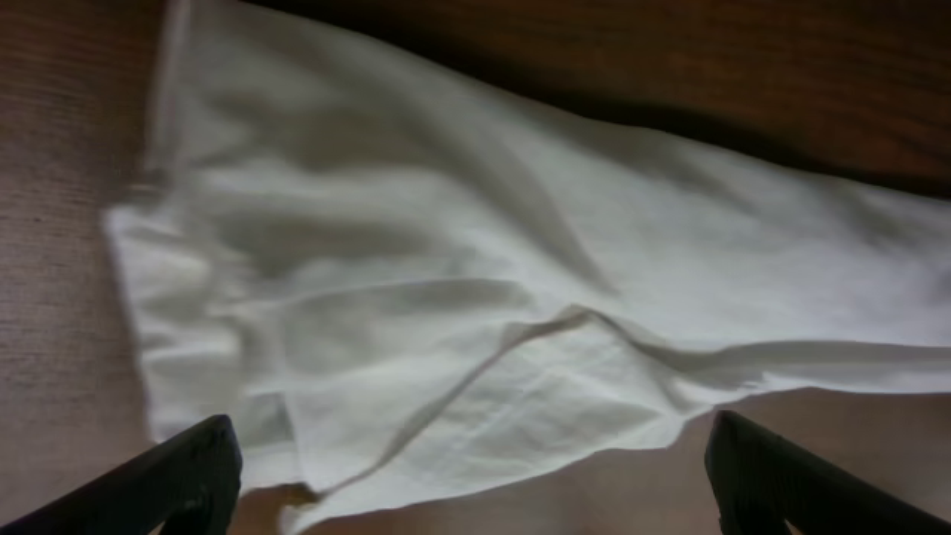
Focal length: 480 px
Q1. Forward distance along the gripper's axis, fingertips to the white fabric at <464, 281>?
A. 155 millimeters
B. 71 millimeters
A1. B

